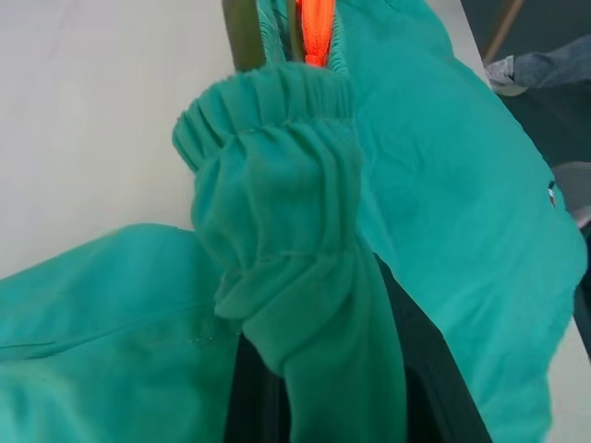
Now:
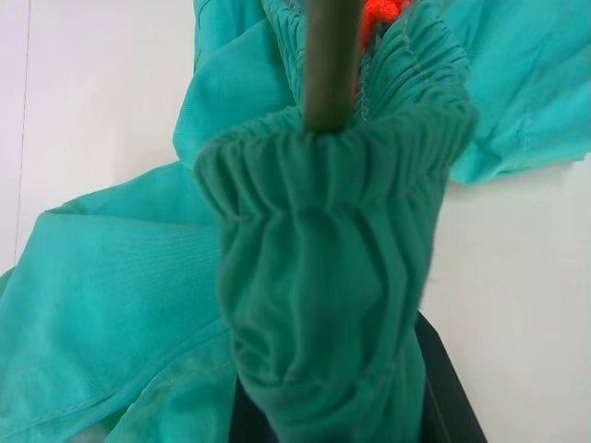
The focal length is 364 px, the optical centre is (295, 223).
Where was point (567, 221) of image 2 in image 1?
hidden
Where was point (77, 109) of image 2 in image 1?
[44, 173]
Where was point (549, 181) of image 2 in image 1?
hidden
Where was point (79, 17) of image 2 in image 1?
[74, 105]
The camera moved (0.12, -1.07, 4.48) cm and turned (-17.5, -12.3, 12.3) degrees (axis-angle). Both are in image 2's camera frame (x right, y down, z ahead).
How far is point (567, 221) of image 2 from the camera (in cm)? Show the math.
Same point in image 1: hidden, so can't triangulate
Estimated depth ~ 12.8 cm
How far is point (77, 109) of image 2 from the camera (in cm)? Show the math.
Same point in image 1: (44, 173)
Lens distortion: small
Corrected for the turn = (44, 173) rotated by (17.5, 12.3, -12.3) degrees = (118, 111)
Parallax in x = 118 - 77 = 41 px
Pixels from centre = 118 - 295 = -177 px
Depth = (focal length * move right - pixels from centre * move ahead) / parallax = (364 * 0.12 - (-177) * 4.48) / 41 = (43.68 - (-792.96)) / 41 = 836.64 / 41 = 20.4 cm
